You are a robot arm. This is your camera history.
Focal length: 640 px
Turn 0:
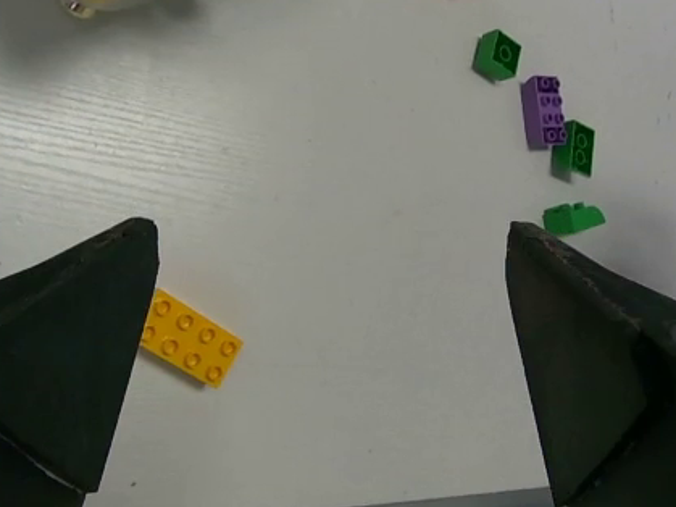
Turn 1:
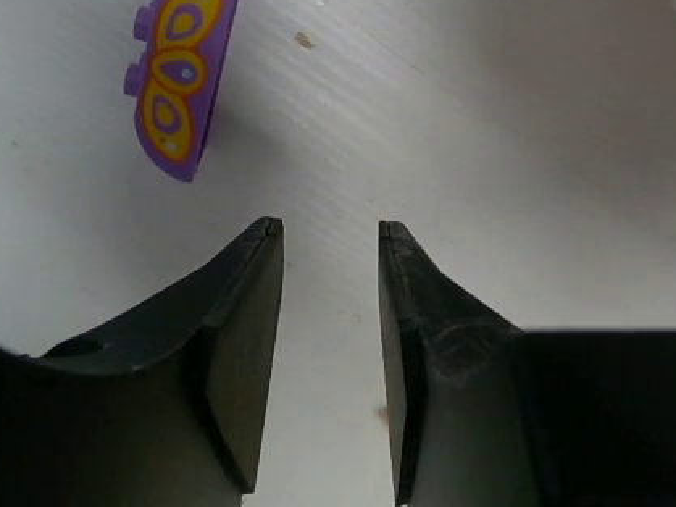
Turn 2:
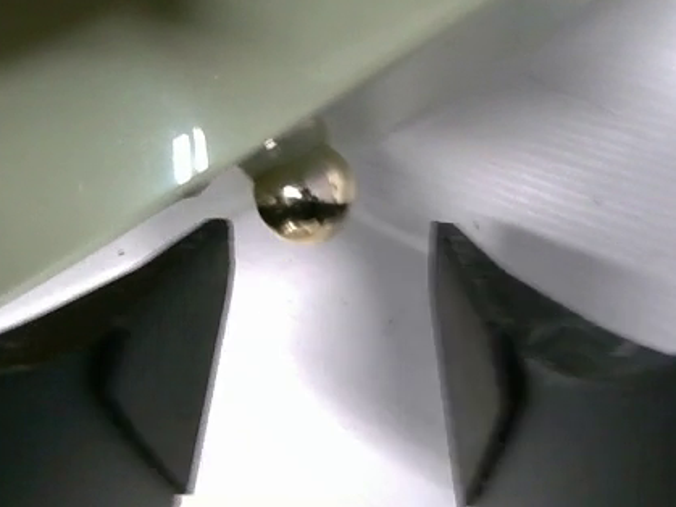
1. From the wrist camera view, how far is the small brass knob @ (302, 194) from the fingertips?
14 mm
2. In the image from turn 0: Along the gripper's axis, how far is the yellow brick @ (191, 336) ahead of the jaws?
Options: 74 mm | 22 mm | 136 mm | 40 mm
74 mm
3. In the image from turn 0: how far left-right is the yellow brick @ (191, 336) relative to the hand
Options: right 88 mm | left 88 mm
left 88 mm
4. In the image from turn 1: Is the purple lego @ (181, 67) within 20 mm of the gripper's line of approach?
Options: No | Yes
No
